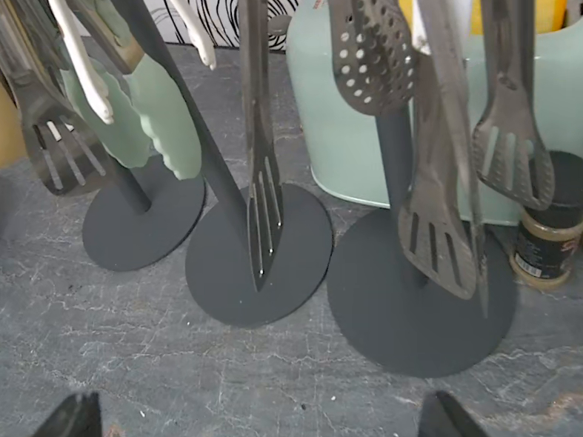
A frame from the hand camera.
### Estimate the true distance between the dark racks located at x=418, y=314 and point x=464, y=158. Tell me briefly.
Looks like 24.9 cm.

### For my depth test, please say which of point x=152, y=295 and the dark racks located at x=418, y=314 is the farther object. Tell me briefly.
point x=152, y=295

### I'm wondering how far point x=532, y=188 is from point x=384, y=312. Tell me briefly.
That's roughly 16.5 cm.

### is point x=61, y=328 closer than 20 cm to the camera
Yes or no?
no

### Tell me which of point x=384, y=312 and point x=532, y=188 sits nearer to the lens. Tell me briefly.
Looks like point x=532, y=188.

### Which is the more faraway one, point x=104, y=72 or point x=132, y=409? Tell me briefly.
Point x=132, y=409, I'd say.

